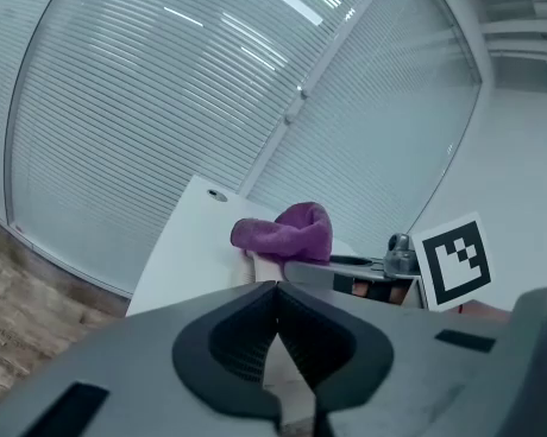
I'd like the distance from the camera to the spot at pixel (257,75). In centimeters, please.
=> The camera is 46.3 cm from the spot at pixel (257,75).
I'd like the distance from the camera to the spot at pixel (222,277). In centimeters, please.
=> The camera is 26.7 cm from the spot at pixel (222,277).
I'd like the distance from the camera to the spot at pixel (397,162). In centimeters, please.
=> The camera is 75.5 cm from the spot at pixel (397,162).
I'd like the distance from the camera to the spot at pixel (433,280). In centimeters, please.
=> The camera is 10.1 cm from the spot at pixel (433,280).
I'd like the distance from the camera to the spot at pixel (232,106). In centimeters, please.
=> The camera is 49.9 cm from the spot at pixel (232,106).
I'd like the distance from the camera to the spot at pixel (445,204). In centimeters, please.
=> The camera is 89.2 cm from the spot at pixel (445,204).
